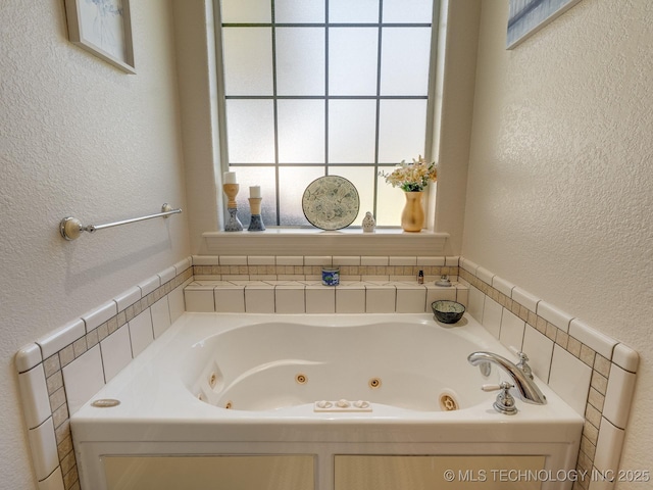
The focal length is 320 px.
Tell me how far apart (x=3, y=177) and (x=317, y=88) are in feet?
4.67

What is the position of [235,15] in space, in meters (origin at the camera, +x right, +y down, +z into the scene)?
(-0.48, -1.21, 1.68)

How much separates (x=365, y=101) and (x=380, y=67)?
0.19m

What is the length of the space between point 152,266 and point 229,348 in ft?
1.66

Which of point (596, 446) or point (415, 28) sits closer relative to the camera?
point (596, 446)

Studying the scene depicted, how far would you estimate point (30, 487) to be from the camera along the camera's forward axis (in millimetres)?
764

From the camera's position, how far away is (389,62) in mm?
1712

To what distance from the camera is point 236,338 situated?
151 cm

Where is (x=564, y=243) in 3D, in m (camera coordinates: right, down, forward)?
(0.69, 0.00, 0.92)

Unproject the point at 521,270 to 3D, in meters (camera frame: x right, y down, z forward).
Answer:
(0.70, 0.09, 1.14)

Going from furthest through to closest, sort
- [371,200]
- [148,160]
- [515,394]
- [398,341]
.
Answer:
[371,200], [398,341], [148,160], [515,394]

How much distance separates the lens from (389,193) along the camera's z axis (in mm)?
1829

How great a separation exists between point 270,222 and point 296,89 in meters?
0.75

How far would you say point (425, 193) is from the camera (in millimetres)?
1762

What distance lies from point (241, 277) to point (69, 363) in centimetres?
88

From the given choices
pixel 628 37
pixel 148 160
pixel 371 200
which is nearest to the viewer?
pixel 628 37

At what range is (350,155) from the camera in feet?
5.91

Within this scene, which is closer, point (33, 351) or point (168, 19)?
point (33, 351)

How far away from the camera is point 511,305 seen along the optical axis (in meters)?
1.20

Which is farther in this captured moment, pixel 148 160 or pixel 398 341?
pixel 398 341

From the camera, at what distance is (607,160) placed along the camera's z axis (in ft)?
2.55

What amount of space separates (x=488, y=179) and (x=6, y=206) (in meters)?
1.57

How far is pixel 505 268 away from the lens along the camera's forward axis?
4.09ft
